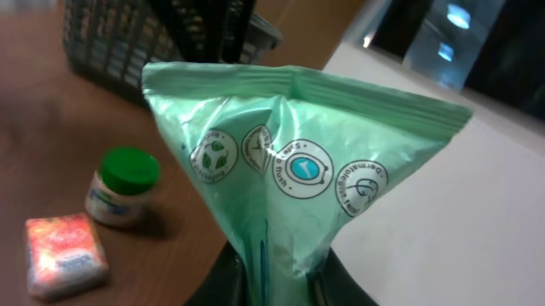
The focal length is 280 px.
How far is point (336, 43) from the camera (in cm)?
95.2
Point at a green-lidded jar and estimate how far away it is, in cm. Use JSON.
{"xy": [125, 178], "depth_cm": 31.7}
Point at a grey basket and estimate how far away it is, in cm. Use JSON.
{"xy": [116, 38], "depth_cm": 52.2}
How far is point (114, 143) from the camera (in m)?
0.47
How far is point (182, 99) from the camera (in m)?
0.08
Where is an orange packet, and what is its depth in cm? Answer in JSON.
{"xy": [66, 259], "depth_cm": 26.9}
